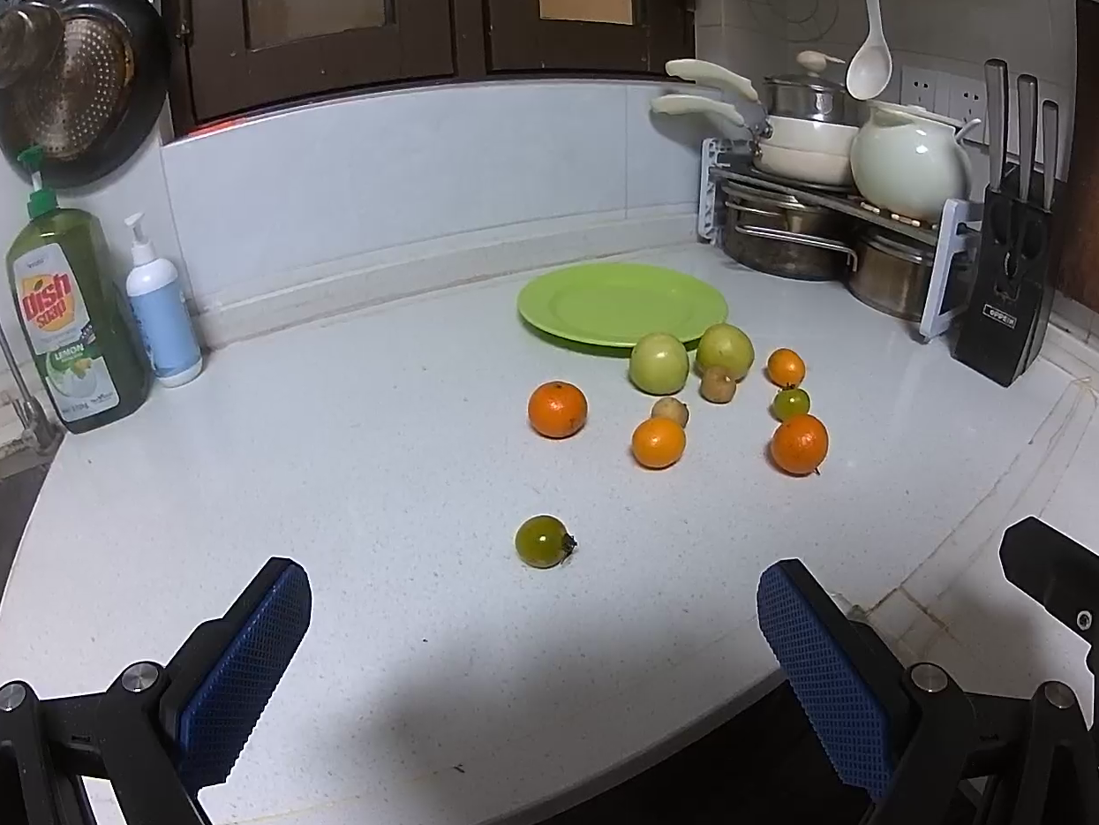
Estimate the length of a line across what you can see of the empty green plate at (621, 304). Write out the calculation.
True size ≈ 22.2 cm
Opposite edges: (516, 303), (728, 309)
Apparent size = √((728 − 516)² + (309 − 303)²) = 212 px
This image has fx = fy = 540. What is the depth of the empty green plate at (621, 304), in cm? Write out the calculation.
Depth = focal length × true size / apparent size = 540 × 22.2 / 212 = 56.5 cm
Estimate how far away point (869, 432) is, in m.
0.376
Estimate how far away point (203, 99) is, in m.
0.480
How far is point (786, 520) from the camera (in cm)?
30.6
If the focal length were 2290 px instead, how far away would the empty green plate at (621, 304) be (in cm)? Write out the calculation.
Depth = focal length × true size / apparent size = 2290 × 22.2 / 212 = 239.8 cm
